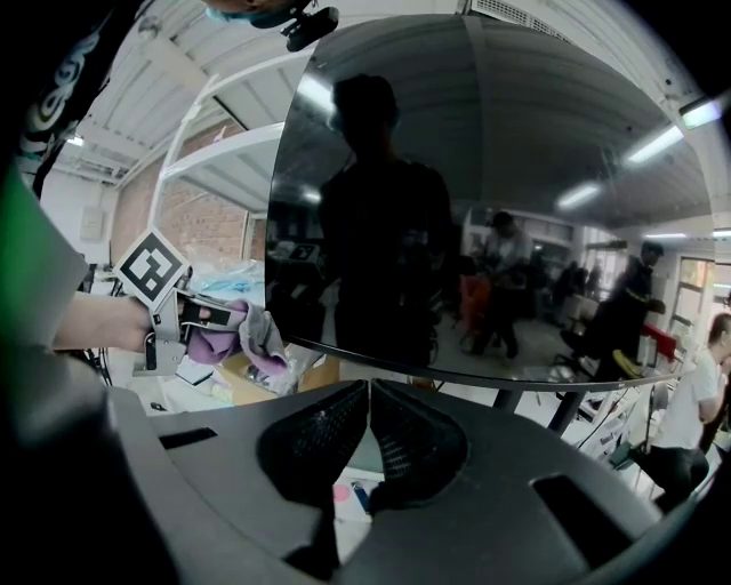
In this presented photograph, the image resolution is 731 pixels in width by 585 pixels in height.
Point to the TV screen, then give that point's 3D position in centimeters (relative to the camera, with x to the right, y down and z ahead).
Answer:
(457,193), at (9.3, -10.7, 15.6)

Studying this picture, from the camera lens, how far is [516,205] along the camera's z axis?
0.14m

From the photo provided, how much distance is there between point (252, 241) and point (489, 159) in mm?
1175

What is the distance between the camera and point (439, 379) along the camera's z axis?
0.20m

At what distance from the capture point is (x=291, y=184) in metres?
0.21

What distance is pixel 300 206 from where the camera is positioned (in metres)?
0.21

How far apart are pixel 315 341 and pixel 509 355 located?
0.26m

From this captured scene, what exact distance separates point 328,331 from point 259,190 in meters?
0.71

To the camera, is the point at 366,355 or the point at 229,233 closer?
the point at 366,355

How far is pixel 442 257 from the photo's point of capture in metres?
0.17

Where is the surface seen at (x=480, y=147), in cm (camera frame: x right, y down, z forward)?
(12.2, -16.3, 13.7)

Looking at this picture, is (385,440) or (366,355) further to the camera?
(366,355)

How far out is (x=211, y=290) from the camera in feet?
1.10

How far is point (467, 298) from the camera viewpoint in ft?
0.56

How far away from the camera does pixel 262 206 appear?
757 mm

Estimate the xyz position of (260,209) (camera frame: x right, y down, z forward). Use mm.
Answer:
(-601, -471, 805)

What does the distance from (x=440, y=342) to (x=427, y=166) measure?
0.656 ft
